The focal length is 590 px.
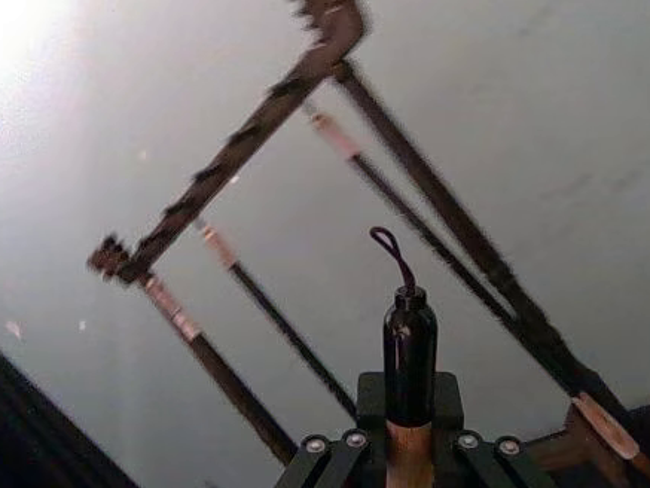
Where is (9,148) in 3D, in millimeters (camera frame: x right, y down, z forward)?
(-381, -118, 740)

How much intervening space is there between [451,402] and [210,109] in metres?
0.445

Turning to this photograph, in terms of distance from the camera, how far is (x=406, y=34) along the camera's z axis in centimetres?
40.4

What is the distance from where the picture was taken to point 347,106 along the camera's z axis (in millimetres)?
461

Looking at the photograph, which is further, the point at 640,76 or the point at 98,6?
the point at 98,6

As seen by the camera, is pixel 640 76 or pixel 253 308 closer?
pixel 640 76

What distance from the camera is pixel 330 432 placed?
69.0 cm

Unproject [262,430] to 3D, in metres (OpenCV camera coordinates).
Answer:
(-0.044, 0.136, 0.444)

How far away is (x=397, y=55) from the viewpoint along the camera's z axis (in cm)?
41.6

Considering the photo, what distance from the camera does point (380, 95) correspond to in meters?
0.441

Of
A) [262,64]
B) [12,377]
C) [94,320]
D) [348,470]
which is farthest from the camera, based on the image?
[12,377]

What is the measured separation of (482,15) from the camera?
0.370 m

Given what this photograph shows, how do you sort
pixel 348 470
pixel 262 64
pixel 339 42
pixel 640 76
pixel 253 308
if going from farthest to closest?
pixel 253 308
pixel 262 64
pixel 640 76
pixel 339 42
pixel 348 470

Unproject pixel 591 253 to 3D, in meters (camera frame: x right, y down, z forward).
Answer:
(0.195, 0.007, 0.413)

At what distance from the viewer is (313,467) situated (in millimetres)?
127

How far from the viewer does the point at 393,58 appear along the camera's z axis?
0.419 meters

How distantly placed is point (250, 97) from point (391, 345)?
40.6cm

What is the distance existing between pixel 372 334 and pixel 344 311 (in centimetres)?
3.5

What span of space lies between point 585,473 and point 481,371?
0.726 ft

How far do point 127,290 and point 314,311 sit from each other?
287 mm

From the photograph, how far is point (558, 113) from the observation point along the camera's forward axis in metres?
0.376

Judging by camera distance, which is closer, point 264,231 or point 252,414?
point 252,414

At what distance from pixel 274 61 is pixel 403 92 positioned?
0.117m
